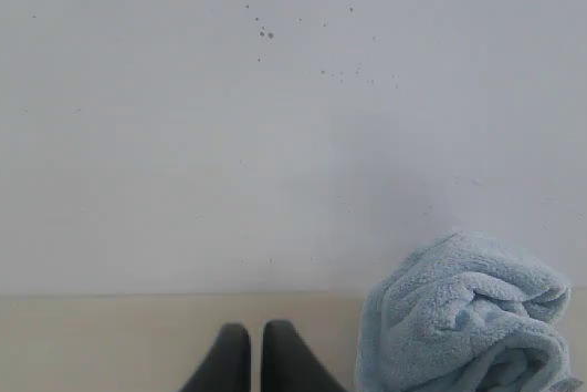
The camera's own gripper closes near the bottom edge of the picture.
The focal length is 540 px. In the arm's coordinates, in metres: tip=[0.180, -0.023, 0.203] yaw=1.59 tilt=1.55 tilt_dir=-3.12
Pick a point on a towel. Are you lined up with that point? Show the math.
Towel: at (462, 326)
Where the gripper would land if it went straight down: below the picture
Error right in the picture ≈ 0.185 m
Error up in the picture ≈ 0.315 m
Picture right, in the arm's axes = (cos(yaw), sin(yaw)) = (cos(1.59), sin(1.59)) = (-0.019, 1.000)
Picture up, in the arm's axes = (-sin(yaw), cos(yaw)) = (-1.000, -0.019)
Move = error right · picture right + error up · picture up = 0.185 · (-0.019, 1.000) + 0.315 · (-1.000, -0.019) = (-0.319, 0.179) m
Target = tip + move = (0.180, -0.023) + (-0.319, 0.179) = (-0.139, 0.156) m
Length of the move = √((-0.319)² + 0.179²) = 0.366 m
Lined up (within 0.02 m)? 0.366 ≥ 0.02, so no
